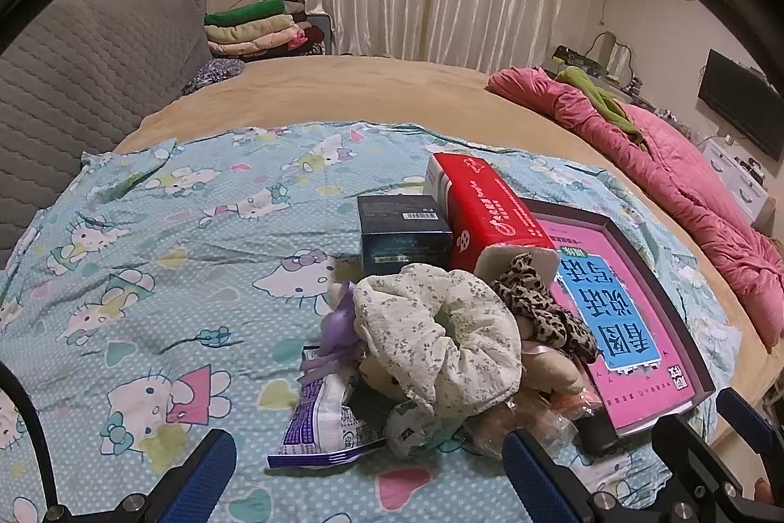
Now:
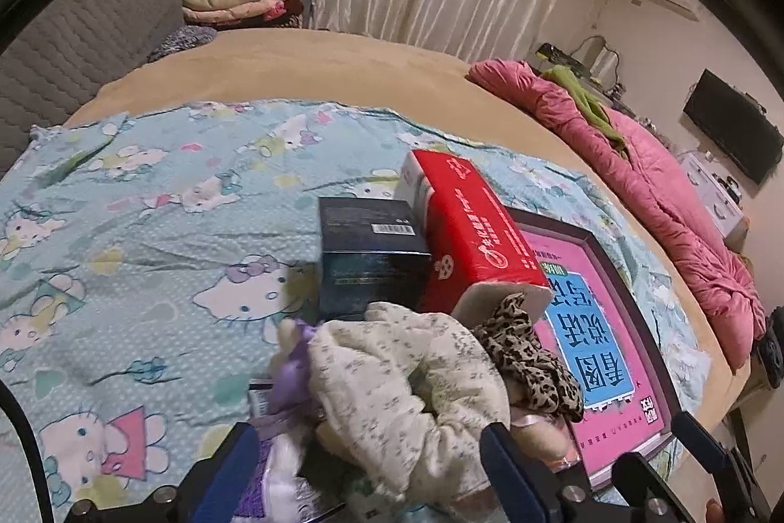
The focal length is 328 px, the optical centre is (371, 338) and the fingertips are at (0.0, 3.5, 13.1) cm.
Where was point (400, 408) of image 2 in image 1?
[425, 330]
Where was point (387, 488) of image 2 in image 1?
[415, 393]
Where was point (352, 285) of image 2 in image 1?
[389, 263]
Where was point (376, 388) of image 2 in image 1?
[405, 317]
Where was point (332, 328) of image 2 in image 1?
[371, 281]
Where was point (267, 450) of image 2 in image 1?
[319, 387]
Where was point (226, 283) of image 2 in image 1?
[282, 271]
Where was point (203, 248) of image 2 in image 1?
[260, 245]
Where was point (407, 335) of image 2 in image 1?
[429, 281]
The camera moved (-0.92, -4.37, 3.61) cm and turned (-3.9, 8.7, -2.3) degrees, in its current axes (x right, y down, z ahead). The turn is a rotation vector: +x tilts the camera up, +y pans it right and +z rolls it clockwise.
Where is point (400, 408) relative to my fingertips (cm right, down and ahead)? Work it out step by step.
Same point in image 1: (425, 330)
Lens distortion: small
Without the rotation = (425, 330) rotated by (3.9, -8.7, 2.3) degrees = (376, 309)
Parallax in y = 309 - 408 = -99 px
Pixels from centre = 309 - 338 = -29 px
Depth = (focal length * move down - pixels from centre * move ahead) / parallax = (328 * (-4.37) - (-29) * 3.61) / (-99) = (-1433.36 - (-104.69)) / (-99) = -1328.67 / (-99) = 13.4 cm
Right of the camera = (x - centre x) * depth / focal length = (400 - 371) * 13.4 / 328 = 1.2 cm
Down from the camera = (y - centre y) * depth / focal length = (408 - 338) * 13.4 / 328 = 2.9 cm
From the fingertips = (right, down, depth) - fingertips = (1.2, 2.9, 13.4) - (0.0, 3.5, 13.1) = (1.2, -0.6, 0.3) cm
Between the fingers? yes
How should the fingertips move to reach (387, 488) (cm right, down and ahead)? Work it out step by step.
Same point in image 1: (415, 393)
Lens distortion: too large to triangulate
Depth by eye: about 12.2 cm
Right of the camera: about 0.6 cm
Down from the camera: about 6.0 cm
From the fingertips = (right, down, depth) - fingertips = (0.6, 6.0, 12.2) - (0.0, 3.5, 13.1) = (0.6, 2.5, -0.9) cm
Between the fingers? no
